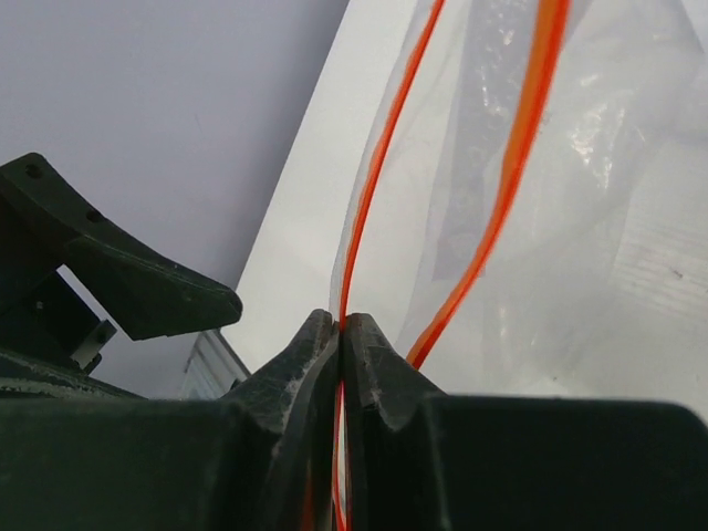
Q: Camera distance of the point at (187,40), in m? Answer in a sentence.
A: The point at (187,40) is at a depth of 0.578 metres.
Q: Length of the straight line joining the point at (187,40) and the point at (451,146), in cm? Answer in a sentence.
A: From the point at (187,40) to the point at (451,146) it is 36.9 centimetres.
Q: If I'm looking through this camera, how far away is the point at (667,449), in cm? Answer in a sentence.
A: The point at (667,449) sits 3.2 centimetres from the camera.
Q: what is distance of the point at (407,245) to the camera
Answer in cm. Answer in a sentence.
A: Looking through the camera, the point at (407,245) is about 44.1 centimetres away.
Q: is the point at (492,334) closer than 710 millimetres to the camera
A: yes
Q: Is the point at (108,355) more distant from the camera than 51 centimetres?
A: yes
